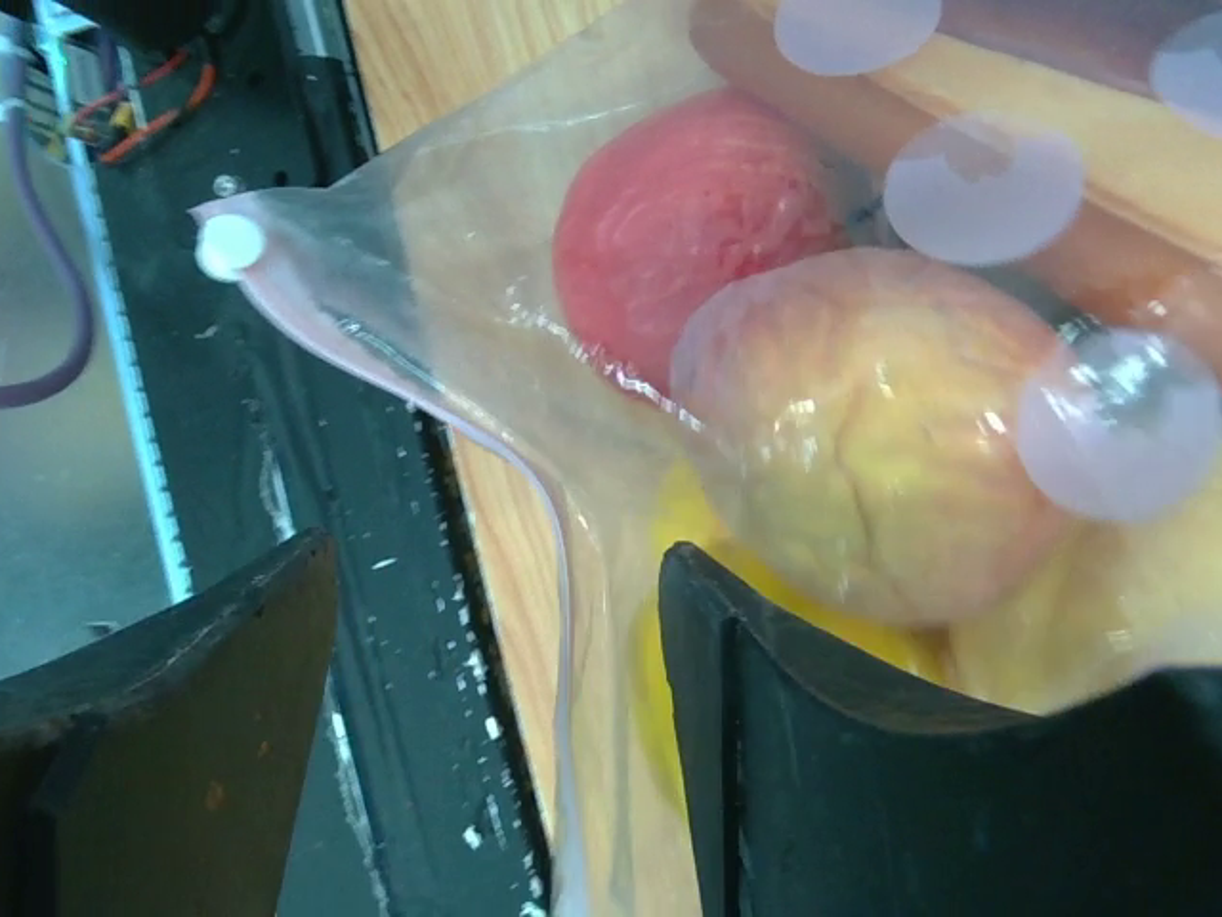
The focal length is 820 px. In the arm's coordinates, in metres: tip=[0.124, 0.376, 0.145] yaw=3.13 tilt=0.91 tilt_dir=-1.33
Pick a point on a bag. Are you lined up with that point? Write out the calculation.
Bag: at (854, 276)
Spot straight below the gripper: (627, 508)
Gap right in the image ≈ 0.061 m
Gap up in the image ≈ 0.047 m
Image right, in the arm's axes = (cos(yaw), sin(yaw)) = (cos(3.13), sin(3.13)) = (-1.000, 0.012)
Image up, in the arm's axes = (-sin(yaw), cos(yaw)) = (-0.012, -1.000)
Move = gap right * image right + gap up * image up = 0.061 * (-1.000, 0.012) + 0.047 * (-0.012, -1.000) = (-0.062, -0.046) m
New position = tip + move = (0.124, 0.376) + (-0.062, -0.046) = (0.062, 0.330) m
Length of the move = sqrt((-0.062)^2 + (-0.046)^2) = 0.077 m
Lined up (within 0.02 m)? 0.077 >= 0.02, so no
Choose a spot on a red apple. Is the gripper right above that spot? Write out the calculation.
Red apple: at (695, 199)
Spot straight below the gripper: (627, 508)
Gap right in the image ≈ 0.033 m
Gap up in the image ≈ 0.067 m
Image right, in the arm's axes = (cos(yaw), sin(yaw)) = (cos(3.13), sin(3.13)) = (-1.000, 0.012)
Image up, in the arm's axes = (-sin(yaw), cos(yaw)) = (-0.012, -1.000)
Move = gap right * image right + gap up * image up = 0.033 * (-1.000, 0.012) + 0.067 * (-0.012, -1.000) = (-0.034, -0.067) m
New position = tip + move = (0.124, 0.376) + (-0.034, -0.067) = (0.090, 0.309) m
Length of the move = sqrt((-0.034)^2 + (-0.067)^2) = 0.075 m
Lined up (within 0.02 m)? 0.075 >= 0.02, so no
